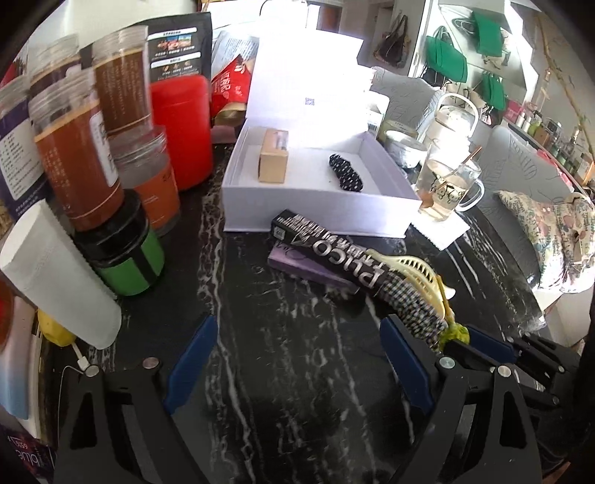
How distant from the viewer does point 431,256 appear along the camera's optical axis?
0.855 feet

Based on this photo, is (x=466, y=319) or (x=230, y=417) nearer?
(x=230, y=417)

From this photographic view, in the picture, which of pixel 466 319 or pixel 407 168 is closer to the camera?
pixel 466 319

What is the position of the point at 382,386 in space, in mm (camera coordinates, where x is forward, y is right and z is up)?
(157, 72, -112)

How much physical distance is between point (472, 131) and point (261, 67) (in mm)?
449

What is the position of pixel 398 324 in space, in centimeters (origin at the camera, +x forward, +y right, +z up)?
(9.8, 4.9, -3.5)

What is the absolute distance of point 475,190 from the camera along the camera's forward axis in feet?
0.94

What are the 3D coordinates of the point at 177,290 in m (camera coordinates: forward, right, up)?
(0.193, -0.112, -0.036)

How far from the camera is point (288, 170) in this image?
33.4 cm

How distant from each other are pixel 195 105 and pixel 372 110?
42.6 centimetres

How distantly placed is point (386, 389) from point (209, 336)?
14.9 cm

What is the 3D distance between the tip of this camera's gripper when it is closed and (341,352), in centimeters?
7.7

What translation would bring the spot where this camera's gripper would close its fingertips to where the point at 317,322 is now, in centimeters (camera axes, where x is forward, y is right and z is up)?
(6.1, 1.8, -2.7)

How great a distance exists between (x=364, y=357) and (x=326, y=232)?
0.389 feet

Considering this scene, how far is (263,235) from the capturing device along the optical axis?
249 millimetres

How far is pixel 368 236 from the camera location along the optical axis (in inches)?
10.54

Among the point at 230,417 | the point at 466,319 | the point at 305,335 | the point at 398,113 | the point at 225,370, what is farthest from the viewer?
the point at 398,113

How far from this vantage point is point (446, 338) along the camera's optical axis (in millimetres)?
140

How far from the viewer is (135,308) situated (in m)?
0.17

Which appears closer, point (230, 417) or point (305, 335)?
point (230, 417)

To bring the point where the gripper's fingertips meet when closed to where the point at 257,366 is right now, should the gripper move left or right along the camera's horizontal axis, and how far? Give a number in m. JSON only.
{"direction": "left", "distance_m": 0.030}

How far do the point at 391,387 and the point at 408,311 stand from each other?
0.07 m

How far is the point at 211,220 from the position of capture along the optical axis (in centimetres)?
25.5

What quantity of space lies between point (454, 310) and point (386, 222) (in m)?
0.13

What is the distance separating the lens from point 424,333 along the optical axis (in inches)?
6.59

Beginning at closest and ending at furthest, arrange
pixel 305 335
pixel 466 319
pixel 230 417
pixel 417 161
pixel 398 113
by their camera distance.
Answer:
pixel 230 417 < pixel 305 335 < pixel 466 319 < pixel 417 161 < pixel 398 113

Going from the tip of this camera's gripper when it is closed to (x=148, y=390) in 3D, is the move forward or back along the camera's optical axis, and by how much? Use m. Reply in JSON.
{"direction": "back", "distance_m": 0.078}
